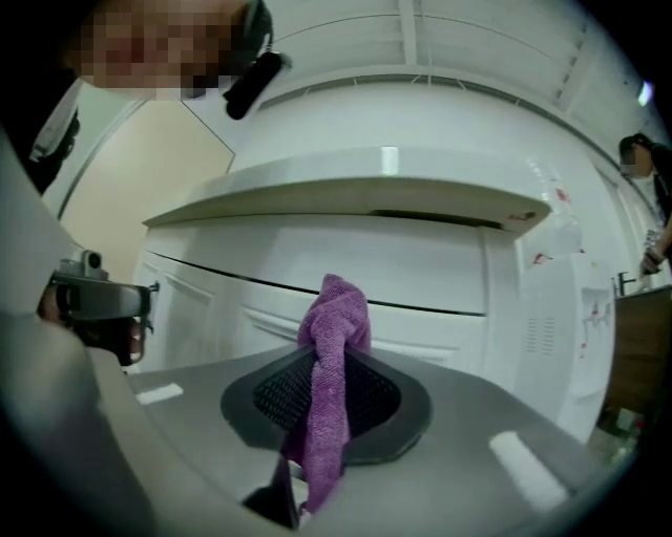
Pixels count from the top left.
For this image, determine the depth of the spot at <299, 369>. (Unit: millimeters)
approx. 79 mm

